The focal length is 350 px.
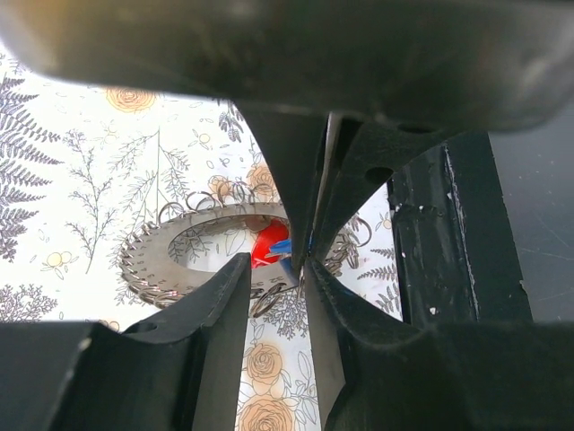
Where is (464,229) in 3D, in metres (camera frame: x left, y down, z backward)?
(-0.172, 0.010, -0.326)

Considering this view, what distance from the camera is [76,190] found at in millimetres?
272

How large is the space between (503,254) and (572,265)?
0.252ft

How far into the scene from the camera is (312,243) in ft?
0.486

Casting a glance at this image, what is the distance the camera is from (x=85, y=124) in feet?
0.954

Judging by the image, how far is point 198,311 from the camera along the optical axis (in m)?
0.085

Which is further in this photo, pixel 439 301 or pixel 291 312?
pixel 439 301

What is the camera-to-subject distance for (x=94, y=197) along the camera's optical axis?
10.76 inches

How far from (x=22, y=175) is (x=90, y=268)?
3.64 inches

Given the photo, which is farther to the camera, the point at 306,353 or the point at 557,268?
the point at 557,268

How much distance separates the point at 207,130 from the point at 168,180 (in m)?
0.058

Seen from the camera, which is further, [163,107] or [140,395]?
[163,107]

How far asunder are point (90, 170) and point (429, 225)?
29.5cm

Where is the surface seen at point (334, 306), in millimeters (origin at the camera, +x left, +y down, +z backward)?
(-14, 22, -88)

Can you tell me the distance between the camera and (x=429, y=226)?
1.056ft

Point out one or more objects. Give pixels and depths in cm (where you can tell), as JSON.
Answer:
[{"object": "keyring", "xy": [148, 259]}, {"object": "keys", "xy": [265, 246], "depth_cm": 27.9}]

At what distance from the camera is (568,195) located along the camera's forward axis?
0.366 m

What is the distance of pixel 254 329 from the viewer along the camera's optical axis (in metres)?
0.264
